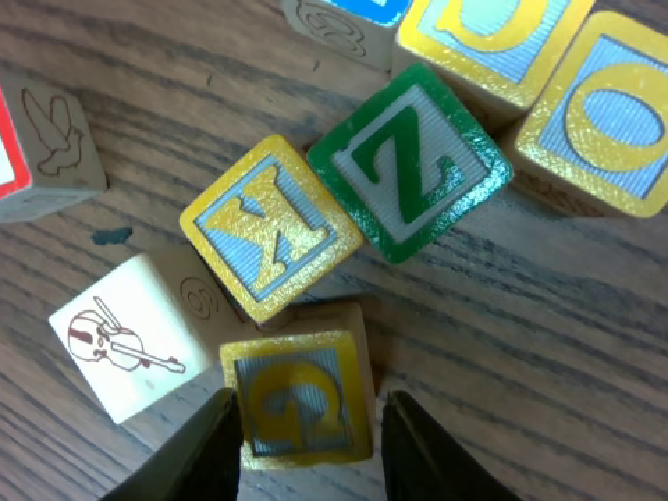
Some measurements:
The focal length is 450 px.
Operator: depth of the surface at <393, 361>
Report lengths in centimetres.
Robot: Approximately 12.6 cm.
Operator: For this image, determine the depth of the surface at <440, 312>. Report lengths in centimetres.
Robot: Approximately 12.4 cm.
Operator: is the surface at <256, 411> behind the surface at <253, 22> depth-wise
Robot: No.
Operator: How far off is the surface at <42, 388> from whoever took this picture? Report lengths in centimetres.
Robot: Approximately 13.8 cm.
